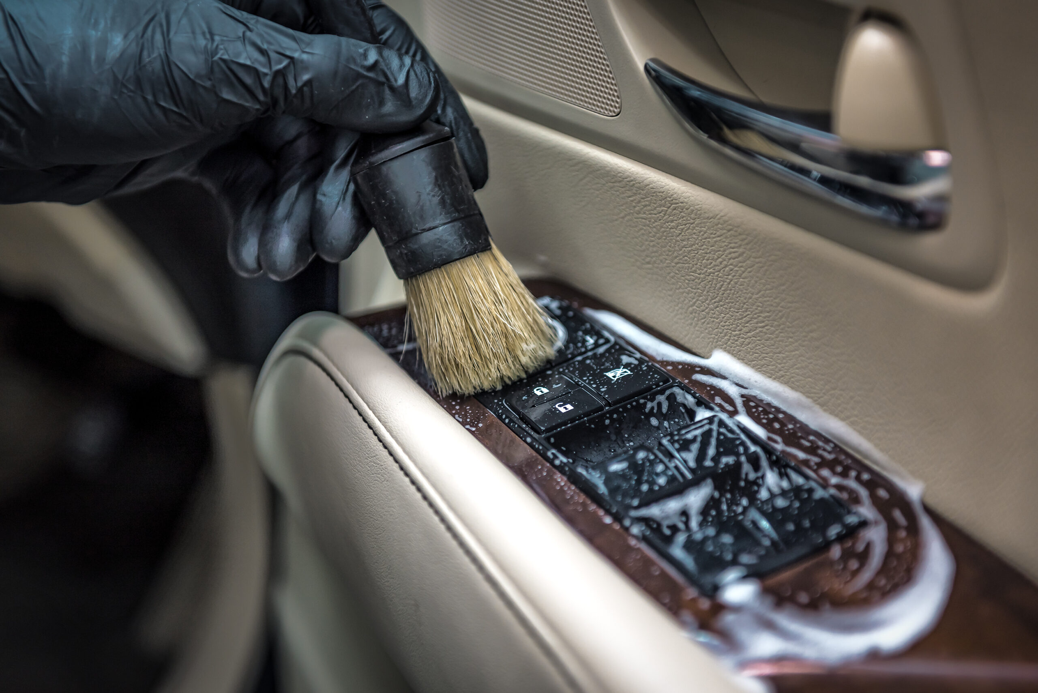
How wide is the brush ferrule at (419, 199) from the gripper's point of view? Reply in plain English.
Answer: Best guess: 3 cm.
Would a ruler show the detailing brush at (449, 264) as wider than 6 cm? True or false?
Answer: false
How far is the detailing brush at (449, 264) from where the picture was taken? Reply in plain English.
Answer: I'd say 32 cm.
